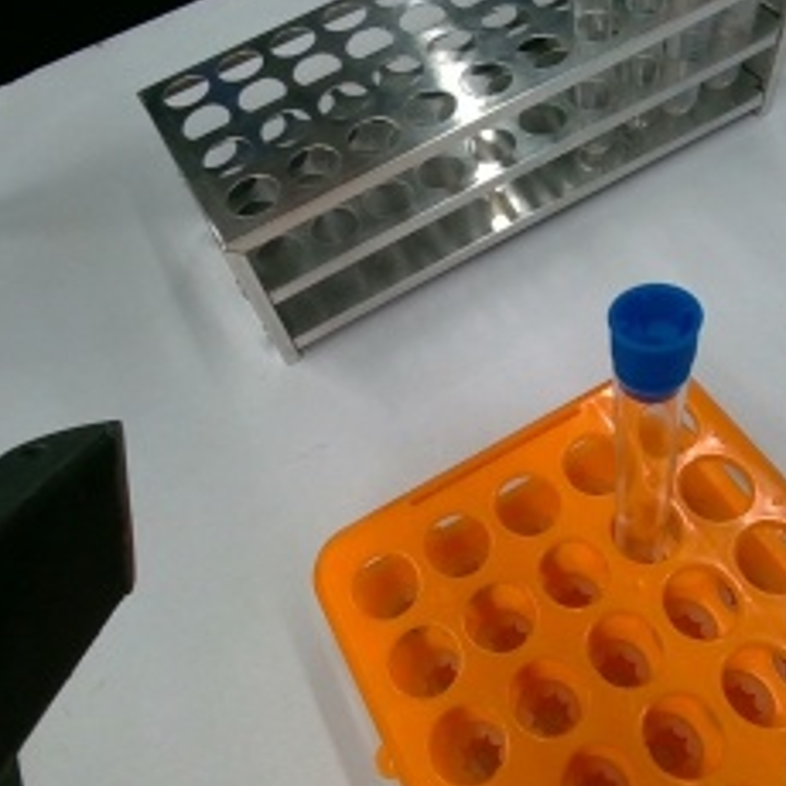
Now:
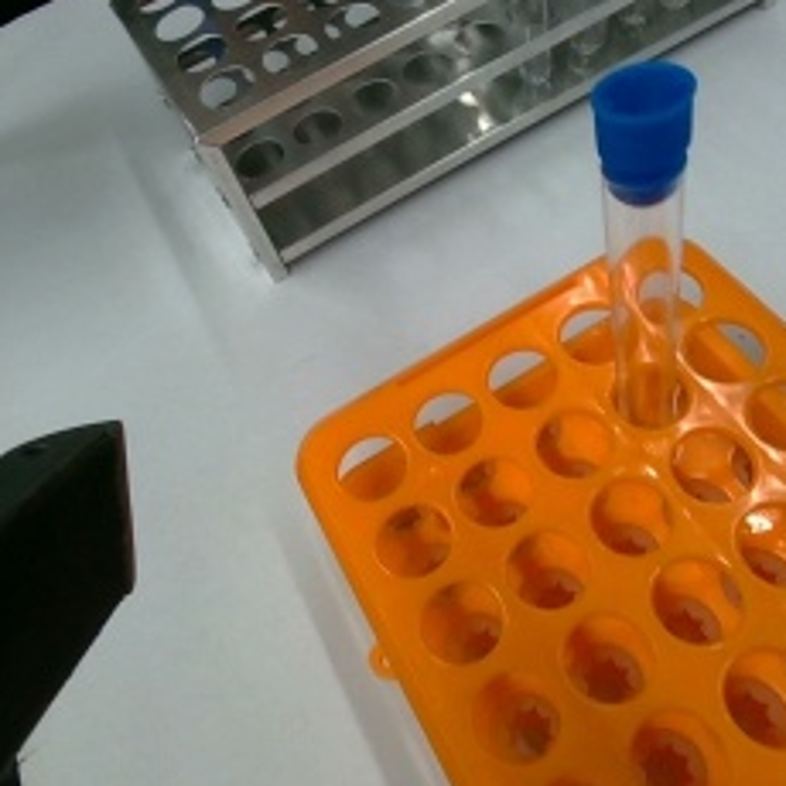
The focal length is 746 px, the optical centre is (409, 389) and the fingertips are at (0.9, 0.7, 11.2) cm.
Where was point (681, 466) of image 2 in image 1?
[673, 601]
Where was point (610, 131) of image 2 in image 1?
[626, 353]
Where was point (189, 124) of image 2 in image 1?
[216, 230]
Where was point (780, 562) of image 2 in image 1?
[762, 686]
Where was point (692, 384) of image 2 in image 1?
[685, 520]
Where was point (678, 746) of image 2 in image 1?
out of view
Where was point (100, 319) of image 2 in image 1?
[115, 391]
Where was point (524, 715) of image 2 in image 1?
out of view
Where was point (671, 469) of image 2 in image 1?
[664, 605]
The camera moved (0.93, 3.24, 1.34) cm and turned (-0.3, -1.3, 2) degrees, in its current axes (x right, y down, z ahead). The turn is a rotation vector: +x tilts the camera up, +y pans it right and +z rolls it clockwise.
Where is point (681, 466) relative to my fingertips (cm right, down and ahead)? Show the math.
Same point in image 1: (673, 601)
Lens distortion: small
With the camera's turn undone = (673, 601) rotated by (0.3, 1.3, -2) degrees = (699, 589)
Parallax in y = 589 - 466 = 123 px
Pixels from centre = 589 - 389 = 200 px
Depth = (focal length * move down - pixels from centre * move ahead) / parallax = (746 * 3.24 - 200 * 1.34) / 123 = (2417.04 - 268) / 123 = 2149.04 / 123 = 17.5 cm
Right of the camera = (x - centre x) * depth / focal length = (681 - 409) * 17.5 / 746 = 6.4 cm
Down from the camera = (y - centre y) * depth / focal length = (466 - 389) * 17.5 / 746 = 1.8 cm
Offset = (right, down, depth) - fingertips = (6.4, 1.8, 17.5) - (0.9, 0.7, 11.2) = (5.5, 1.1, 6.3) cm
Would closing now pinch that exact spot? no
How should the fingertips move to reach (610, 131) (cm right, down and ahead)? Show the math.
Same point in image 1: (626, 353)
Lens distortion: small
With the camera's turn undone = (626, 353) rotated by (0.3, 1.3, -2) degrees = (643, 341)
Parallax in y = 341 - 131 = 210 px
Pixels from centre = 341 - 389 = -48 px
Depth = (focal length * move down - pixels from centre * move ahead) / parallax = (746 * 3.24 - (-48) * 1.34) / 210 = (2417.04 - (-64.32)) / 210 = 2481.36 / 210 = 11.8 cm
Right of the camera = (x - centre x) * depth / focal length = (610 - 409) * 11.8 / 746 = 3.2 cm
Down from the camera = (y - centre y) * depth / focal length = (131 - 389) * 11.8 / 746 = -4.1 cm
Offset = (right, down, depth) - fingertips = (3.2, -4.1, 11.8) - (0.9, 0.7, 11.2) = (2.3, -4.8, 0.6) cm
Would closing now pinch that exact spot? no
